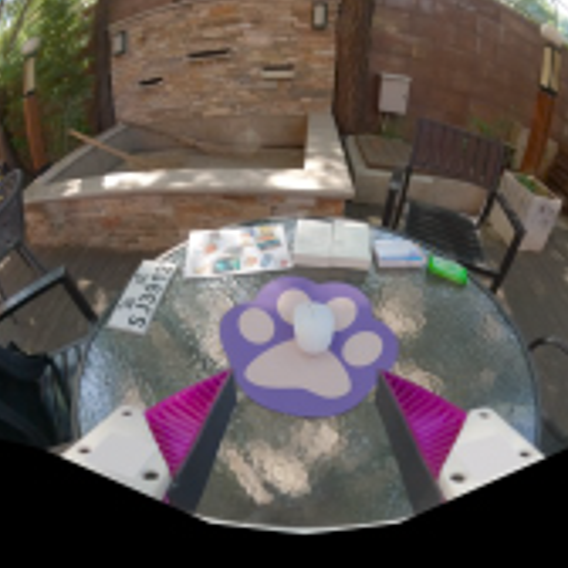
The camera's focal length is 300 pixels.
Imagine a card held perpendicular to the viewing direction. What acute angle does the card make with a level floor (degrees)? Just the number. 44
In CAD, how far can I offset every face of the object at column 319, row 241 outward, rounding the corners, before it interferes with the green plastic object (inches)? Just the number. 4.8
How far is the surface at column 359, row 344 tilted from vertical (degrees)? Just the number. 87
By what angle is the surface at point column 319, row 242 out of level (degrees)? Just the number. 1
